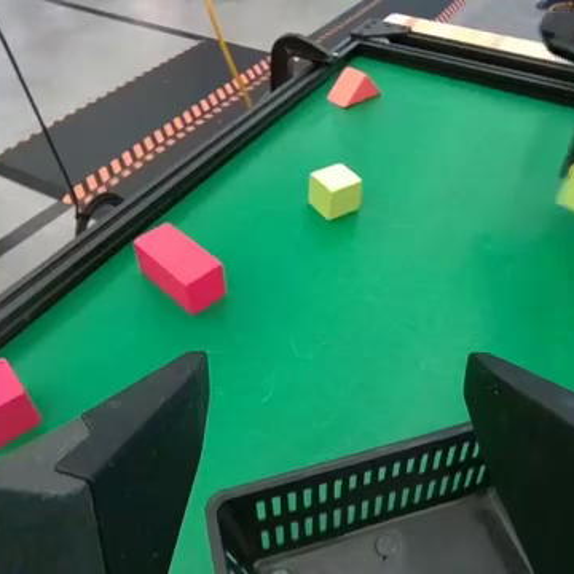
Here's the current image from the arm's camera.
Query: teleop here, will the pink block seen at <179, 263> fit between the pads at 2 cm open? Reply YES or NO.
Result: NO
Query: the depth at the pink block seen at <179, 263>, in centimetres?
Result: 34.2 cm
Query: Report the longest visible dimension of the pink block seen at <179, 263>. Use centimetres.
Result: 6.9 cm
